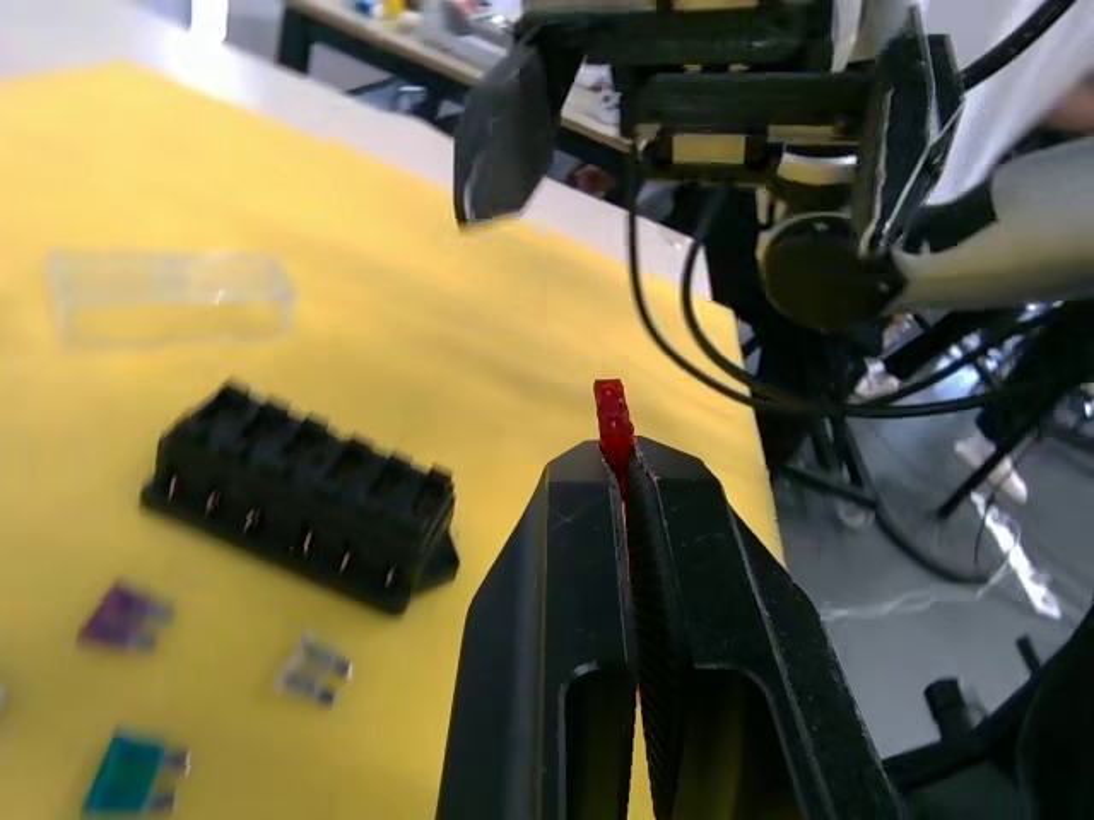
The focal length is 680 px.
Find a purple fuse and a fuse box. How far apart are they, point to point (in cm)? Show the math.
Purple fuse: pixel (125, 615), depth ~ 19.5 cm
Fuse box: pixel (305, 494), depth ~ 21.7 cm
Gap across the image ~ 5.6 cm
Depth gap = 21.7 - 19.5 = 2.2 cm
Total distance = sqrt(gap across the image**2 + depth gap**2) = sqrt(5.6**2 + 2.2**2) = 6.0 cm
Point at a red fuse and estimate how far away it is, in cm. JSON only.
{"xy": [611, 422], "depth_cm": 9.5}
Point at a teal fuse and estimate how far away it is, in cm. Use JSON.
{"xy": [135, 773], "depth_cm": 16.4}
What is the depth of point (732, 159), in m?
0.182
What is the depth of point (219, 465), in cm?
21.5
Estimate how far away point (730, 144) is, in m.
0.179
